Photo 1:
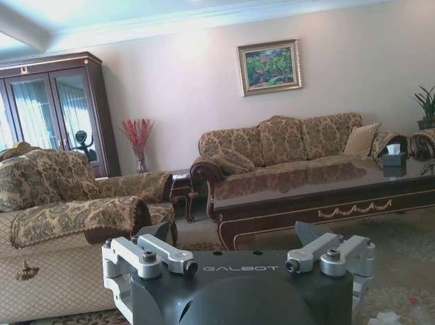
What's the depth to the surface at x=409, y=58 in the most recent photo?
~3.60 m
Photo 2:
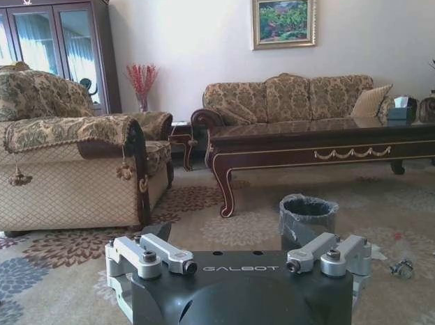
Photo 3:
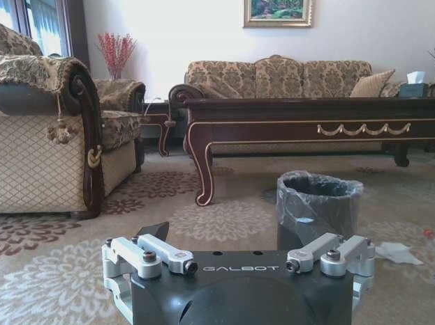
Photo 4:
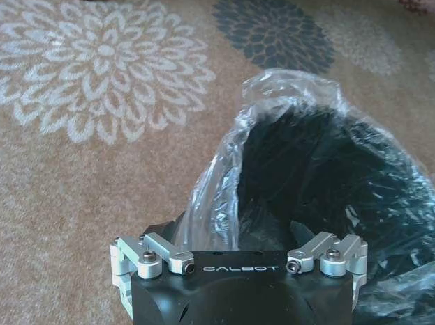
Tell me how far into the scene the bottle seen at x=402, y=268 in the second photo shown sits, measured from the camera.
~1.02 m
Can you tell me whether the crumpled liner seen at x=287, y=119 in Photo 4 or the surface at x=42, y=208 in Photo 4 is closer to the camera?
the crumpled liner seen at x=287, y=119 in Photo 4
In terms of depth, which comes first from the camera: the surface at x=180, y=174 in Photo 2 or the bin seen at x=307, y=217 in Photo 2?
the bin seen at x=307, y=217 in Photo 2
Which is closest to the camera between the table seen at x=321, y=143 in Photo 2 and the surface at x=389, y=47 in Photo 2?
the table seen at x=321, y=143 in Photo 2
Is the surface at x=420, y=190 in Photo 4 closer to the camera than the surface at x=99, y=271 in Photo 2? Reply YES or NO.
YES
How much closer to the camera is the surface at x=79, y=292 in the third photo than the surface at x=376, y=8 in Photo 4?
0.33 m
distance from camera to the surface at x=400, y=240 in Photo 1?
~1.91 m
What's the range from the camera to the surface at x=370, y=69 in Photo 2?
~3.50 m
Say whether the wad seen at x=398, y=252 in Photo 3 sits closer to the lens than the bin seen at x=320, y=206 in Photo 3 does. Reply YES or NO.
NO
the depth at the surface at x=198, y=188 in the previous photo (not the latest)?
~1.62 m
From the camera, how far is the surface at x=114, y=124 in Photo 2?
~1.33 m
